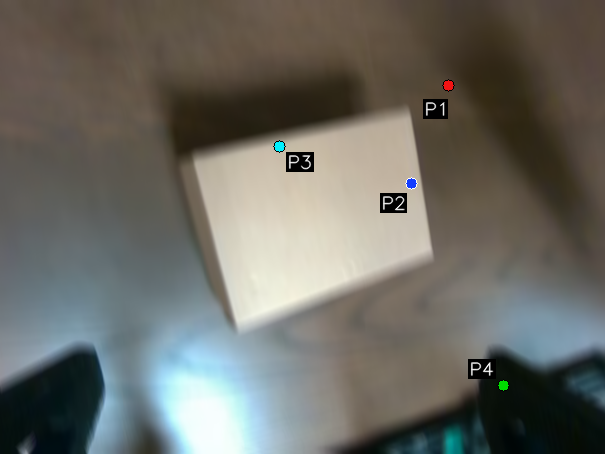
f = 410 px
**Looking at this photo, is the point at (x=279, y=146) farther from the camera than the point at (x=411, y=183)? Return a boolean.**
False

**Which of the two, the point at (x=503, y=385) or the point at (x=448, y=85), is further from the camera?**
The point at (x=448, y=85)

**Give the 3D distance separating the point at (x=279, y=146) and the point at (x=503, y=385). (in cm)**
25.1 cm

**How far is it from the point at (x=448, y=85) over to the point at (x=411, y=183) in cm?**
21.5 cm

